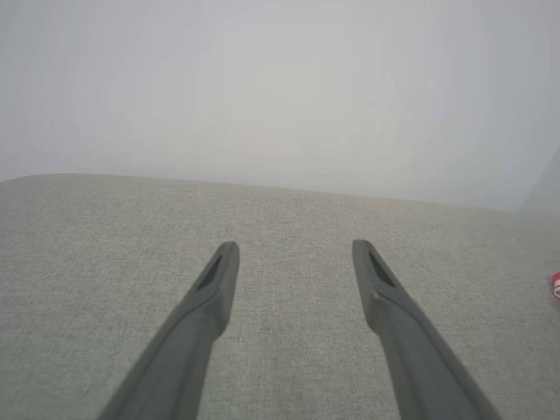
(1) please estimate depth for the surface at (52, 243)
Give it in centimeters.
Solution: About 27.6 centimeters.
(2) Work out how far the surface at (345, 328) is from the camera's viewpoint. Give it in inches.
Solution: Maybe 8.4 inches.
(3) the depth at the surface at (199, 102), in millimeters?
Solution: 521 millimeters from the camera.
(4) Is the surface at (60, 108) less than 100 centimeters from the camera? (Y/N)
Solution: Y
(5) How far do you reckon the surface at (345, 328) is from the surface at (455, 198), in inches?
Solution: Roughly 23.2 inches.
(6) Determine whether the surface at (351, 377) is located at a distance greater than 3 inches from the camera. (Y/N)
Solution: Y
